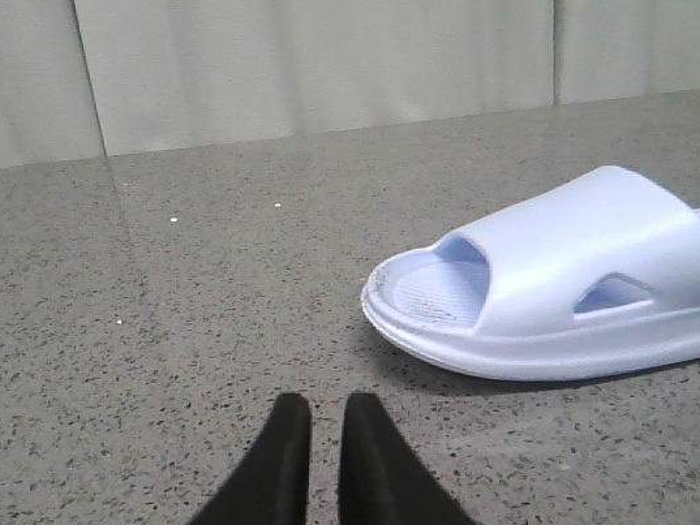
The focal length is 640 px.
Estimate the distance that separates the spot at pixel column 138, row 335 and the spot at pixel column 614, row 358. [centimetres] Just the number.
20.9
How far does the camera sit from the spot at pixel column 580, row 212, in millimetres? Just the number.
265
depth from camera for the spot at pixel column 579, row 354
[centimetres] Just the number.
24.3
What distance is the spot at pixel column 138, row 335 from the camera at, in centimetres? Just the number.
30.6
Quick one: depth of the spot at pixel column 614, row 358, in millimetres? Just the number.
245
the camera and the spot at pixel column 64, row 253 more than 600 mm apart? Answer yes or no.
No.
